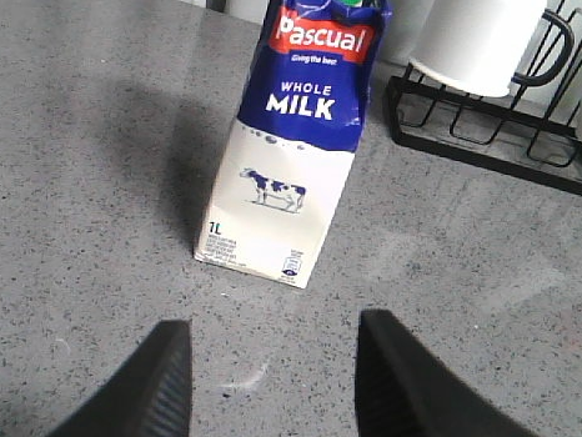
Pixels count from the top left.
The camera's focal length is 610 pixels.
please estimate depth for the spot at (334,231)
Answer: Estimated at 44 cm.
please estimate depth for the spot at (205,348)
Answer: Estimated at 33 cm.
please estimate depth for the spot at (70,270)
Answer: Estimated at 35 cm.
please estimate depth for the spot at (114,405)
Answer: Estimated at 8 cm.
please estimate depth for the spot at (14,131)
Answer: Estimated at 43 cm.
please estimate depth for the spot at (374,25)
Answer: Estimated at 29 cm.
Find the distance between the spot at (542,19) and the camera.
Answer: Estimated at 55 cm.
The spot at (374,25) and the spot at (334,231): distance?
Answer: Around 18 cm, point to point.
